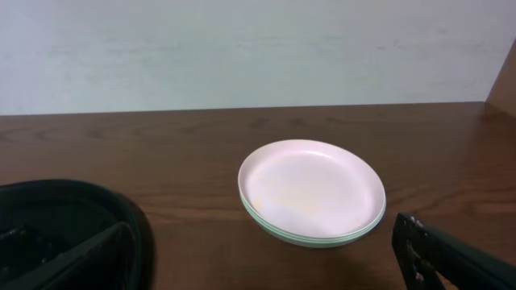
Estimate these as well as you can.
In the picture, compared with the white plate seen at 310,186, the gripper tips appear lower.
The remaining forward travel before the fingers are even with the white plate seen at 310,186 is 9 inches.
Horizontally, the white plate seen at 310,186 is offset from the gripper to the right.
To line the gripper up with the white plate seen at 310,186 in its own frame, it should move 3 inches to the right and 5 inches down.
